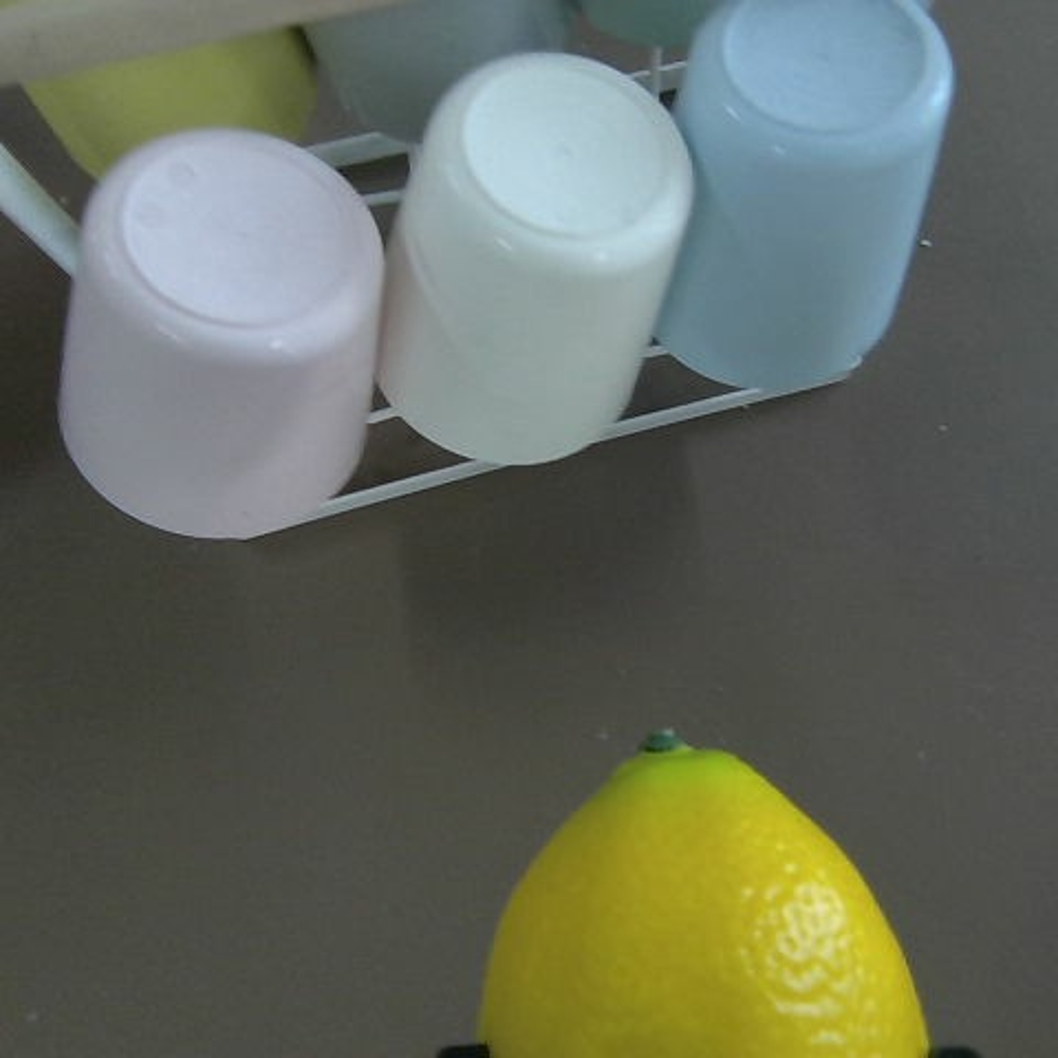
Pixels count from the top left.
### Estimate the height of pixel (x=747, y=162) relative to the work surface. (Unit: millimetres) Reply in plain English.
It's 156 mm up.

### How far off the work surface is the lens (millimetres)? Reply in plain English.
It's 358 mm up.

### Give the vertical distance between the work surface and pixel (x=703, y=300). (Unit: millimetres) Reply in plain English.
Its height is 115 mm.

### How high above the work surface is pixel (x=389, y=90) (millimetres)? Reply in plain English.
Its height is 93 mm.

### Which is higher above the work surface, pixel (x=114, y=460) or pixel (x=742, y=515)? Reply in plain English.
Pixel (x=114, y=460) is higher.

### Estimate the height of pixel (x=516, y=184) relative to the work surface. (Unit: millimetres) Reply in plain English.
It's 165 mm up.

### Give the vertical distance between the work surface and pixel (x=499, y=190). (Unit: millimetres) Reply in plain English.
It's 166 mm up.

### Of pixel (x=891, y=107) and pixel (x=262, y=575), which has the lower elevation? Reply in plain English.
Pixel (x=262, y=575) is lower.

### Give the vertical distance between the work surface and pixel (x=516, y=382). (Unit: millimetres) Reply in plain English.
Its height is 123 mm.

